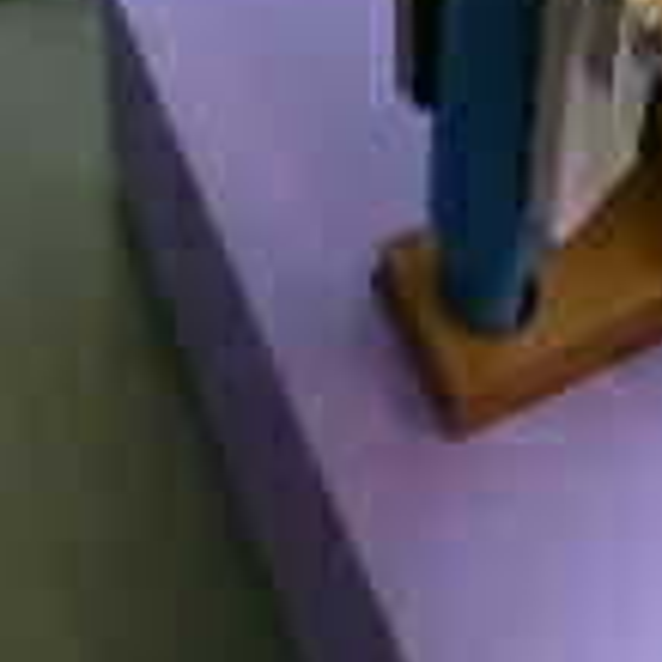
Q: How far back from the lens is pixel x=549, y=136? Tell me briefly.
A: Close to 12.6 cm.
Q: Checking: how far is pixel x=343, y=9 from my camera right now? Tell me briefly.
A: Looks like 23.6 cm.
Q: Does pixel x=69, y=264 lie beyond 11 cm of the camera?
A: yes
